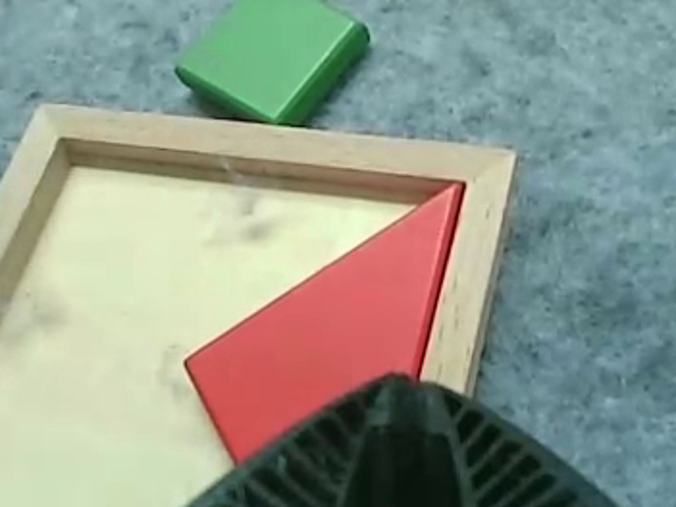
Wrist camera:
Question: How far away does the spot at pixel (370, 398) sit from the point where this was shot?
1: 11 millimeters 2: 55 millimeters 3: 25 millimeters 4: 119 millimeters
Answer: 4: 119 millimeters

Question: The spot at pixel (151, 62) is further than the spot at pixel (501, 230) by how much?
1: 99 millimeters 2: 58 millimeters
Answer: 2: 58 millimeters

Question: Work out how much farther the spot at pixel (216, 41) lies from the camera than the spot at pixel (112, 467) does.
1: 9 millimeters 2: 36 millimeters 3: 18 millimeters
Answer: 2: 36 millimeters

Question: Any idea how far the spot at pixel (501, 230) is from the spot at pixel (158, 338)?
1: 77 millimeters 2: 53 millimeters 3: 112 millimeters 4: 162 millimeters
Answer: 1: 77 millimeters

